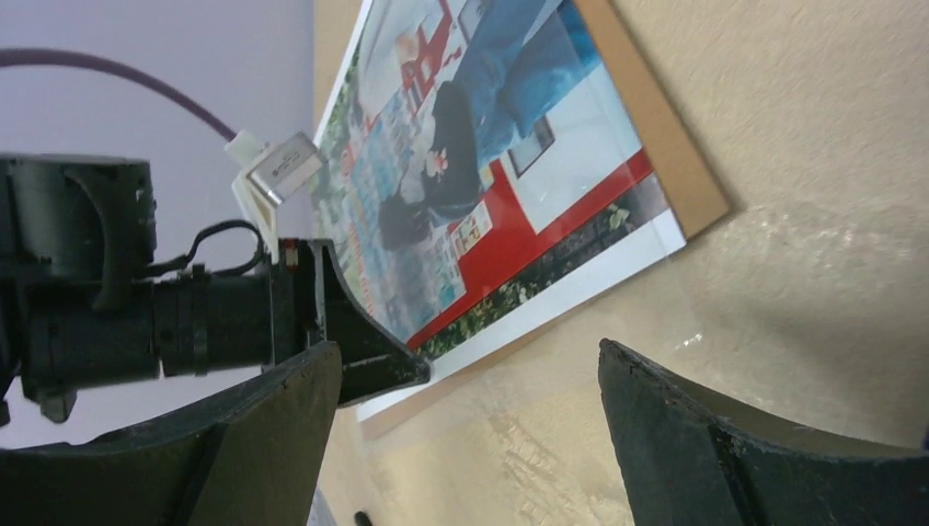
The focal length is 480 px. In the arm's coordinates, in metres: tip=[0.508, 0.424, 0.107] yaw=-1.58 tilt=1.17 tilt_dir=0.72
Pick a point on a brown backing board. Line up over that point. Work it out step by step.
Brown backing board: pixel (698, 202)
Where the gripper would land: (636, 328)
Offset right in the image ≈ 0.029 m
Offset up in the image ≈ 0.048 m
Image right, in the arm's axes = (cos(yaw), sin(yaw)) = (cos(-1.58), sin(-1.58)) = (-0.009, -1.000)
Image up, in the arm's axes = (-sin(yaw), cos(yaw)) = (1.000, -0.009)
Move = offset right × image right + offset up × image up = 0.029 × (-0.009, -1.000) + 0.048 × (1.000, -0.009) = (0.048, -0.029) m
New position = tip + move = (0.508, 0.424) + (0.048, -0.029) = (0.556, 0.395) m
Length of the move = √(0.048² + (-0.029)²) = 0.056 m
Already lined up (within 0.02 m)? 0.056 ≥ 0.02, so no
